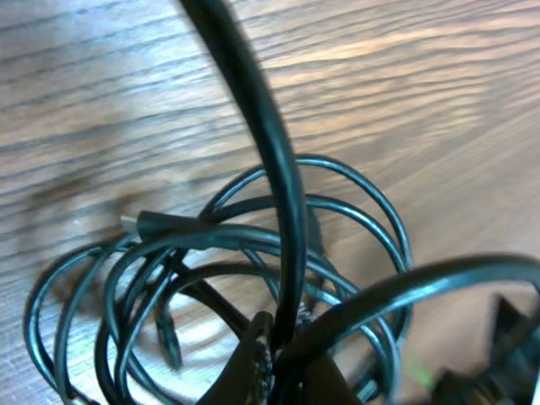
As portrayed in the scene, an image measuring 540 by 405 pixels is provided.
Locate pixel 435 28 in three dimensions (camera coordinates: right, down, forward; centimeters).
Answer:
(9.7, -10.2, 20.8)

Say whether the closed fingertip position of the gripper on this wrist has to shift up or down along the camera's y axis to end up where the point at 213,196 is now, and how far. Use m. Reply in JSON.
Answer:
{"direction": "up", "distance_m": 0.037}

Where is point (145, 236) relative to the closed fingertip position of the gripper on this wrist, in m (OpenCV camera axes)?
(-0.054, -0.020, 0.054)

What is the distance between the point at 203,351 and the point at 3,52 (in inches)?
6.40

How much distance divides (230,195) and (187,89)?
0.051 meters

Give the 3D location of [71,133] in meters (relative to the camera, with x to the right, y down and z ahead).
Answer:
(-0.075, -0.026, 0.143)

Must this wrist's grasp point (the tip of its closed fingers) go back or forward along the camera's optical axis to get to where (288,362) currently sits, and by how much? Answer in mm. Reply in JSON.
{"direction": "back", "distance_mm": 25}

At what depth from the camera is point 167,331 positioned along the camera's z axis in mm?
186

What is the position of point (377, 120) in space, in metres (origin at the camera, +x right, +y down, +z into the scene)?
(0.062, -0.047, 0.208)

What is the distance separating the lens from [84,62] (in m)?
0.138

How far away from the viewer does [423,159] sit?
9.32 inches

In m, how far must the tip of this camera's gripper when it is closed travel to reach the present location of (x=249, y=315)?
0.120

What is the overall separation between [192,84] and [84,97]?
4.2 centimetres

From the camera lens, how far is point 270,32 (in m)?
0.165

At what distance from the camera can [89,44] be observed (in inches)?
5.37

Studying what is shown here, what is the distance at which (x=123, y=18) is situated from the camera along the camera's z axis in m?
0.139

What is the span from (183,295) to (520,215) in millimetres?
304

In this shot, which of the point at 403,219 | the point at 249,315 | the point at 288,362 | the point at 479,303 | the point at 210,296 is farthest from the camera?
the point at 479,303

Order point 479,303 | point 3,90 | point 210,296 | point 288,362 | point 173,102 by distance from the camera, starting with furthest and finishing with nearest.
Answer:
point 479,303
point 210,296
point 173,102
point 3,90
point 288,362

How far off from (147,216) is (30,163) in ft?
0.150

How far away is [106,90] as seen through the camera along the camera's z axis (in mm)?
144

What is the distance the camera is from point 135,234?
15.8 cm

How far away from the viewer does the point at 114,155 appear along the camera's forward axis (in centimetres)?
15.2

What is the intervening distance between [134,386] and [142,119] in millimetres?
136

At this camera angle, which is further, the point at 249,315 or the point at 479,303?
the point at 479,303

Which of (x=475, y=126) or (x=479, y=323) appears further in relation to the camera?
(x=479, y=323)

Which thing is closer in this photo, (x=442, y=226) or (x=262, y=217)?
(x=262, y=217)
